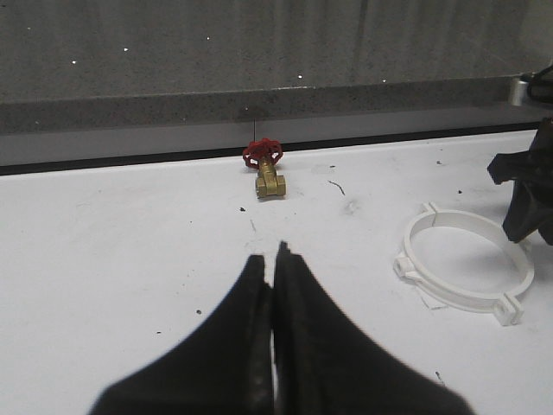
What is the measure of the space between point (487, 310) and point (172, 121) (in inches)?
15.82

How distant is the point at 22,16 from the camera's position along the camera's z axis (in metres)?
0.72

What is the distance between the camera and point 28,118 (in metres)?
0.49

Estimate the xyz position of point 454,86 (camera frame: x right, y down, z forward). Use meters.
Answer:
(0.237, -0.136, 0.573)

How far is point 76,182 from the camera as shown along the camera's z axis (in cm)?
52.1

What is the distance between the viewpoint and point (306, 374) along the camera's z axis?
6.7 cm

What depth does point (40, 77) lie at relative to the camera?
53.1cm

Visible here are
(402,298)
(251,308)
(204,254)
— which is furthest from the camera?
(204,254)

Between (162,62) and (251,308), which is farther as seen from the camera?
(162,62)

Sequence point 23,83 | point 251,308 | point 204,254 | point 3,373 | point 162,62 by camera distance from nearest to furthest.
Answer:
1. point 251,308
2. point 3,373
3. point 204,254
4. point 23,83
5. point 162,62

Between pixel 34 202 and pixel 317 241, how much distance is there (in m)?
0.33

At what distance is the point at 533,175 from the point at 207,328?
1.136ft

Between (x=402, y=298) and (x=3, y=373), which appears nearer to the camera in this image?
(x=3, y=373)

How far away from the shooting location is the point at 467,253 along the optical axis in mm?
447

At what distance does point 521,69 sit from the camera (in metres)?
0.60

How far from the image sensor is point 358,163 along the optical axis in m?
0.57

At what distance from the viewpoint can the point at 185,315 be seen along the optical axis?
0.38 meters

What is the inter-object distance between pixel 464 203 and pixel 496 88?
18.9cm

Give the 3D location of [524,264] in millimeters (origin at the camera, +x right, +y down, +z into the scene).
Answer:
(245, 75, 423)

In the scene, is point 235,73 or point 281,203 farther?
point 235,73

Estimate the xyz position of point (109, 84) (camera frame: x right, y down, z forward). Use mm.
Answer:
(-205, -127, 522)

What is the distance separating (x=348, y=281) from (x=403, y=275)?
0.176 ft

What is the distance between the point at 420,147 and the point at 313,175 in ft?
0.57
